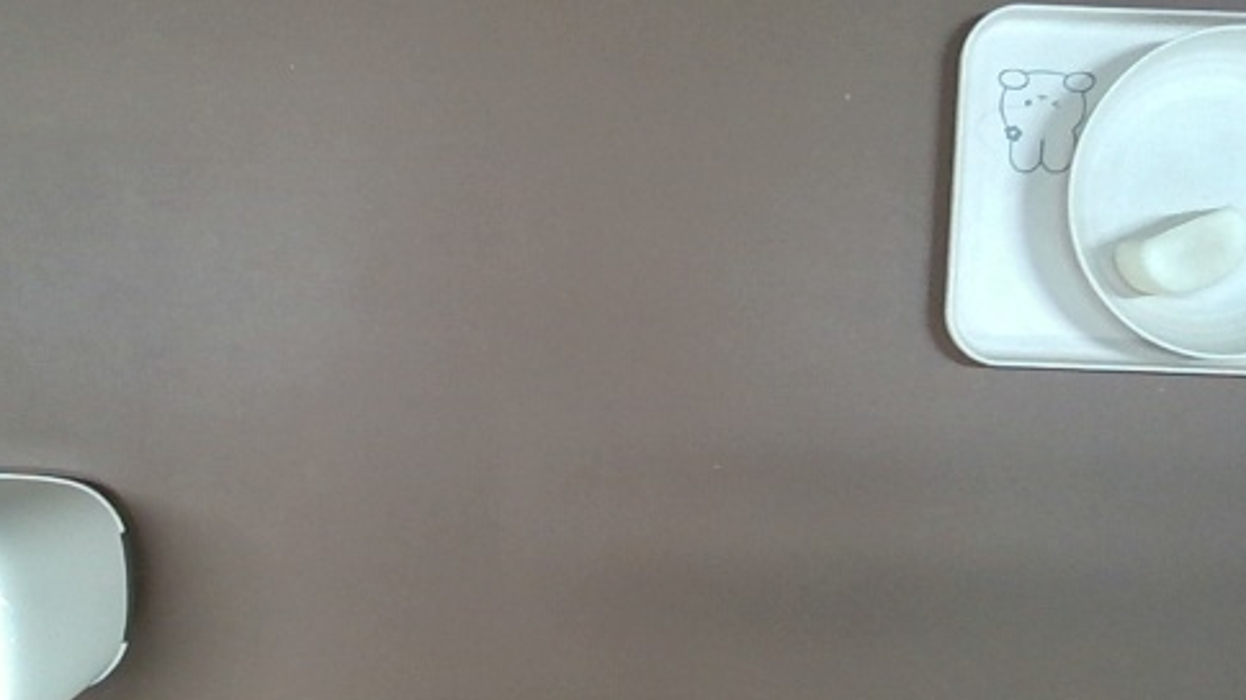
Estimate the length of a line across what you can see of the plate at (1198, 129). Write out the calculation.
Actual size ~ 19.4 cm
Edges: (1186, 37), (1186, 353)
Apparent size = 353 - 37 = 316 px
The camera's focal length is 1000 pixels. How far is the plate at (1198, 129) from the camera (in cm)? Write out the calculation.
Depth = focal length * actual size / apparent size = 1000 * 19.4 / 316 = 61.4 cm
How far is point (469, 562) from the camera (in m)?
0.636
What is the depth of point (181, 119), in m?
0.619
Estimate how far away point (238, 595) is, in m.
0.637
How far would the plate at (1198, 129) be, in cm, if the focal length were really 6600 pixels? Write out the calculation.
Depth = focal length * actual size / apparent size = 6600 * 19.4 / 316 = 405.2 cm
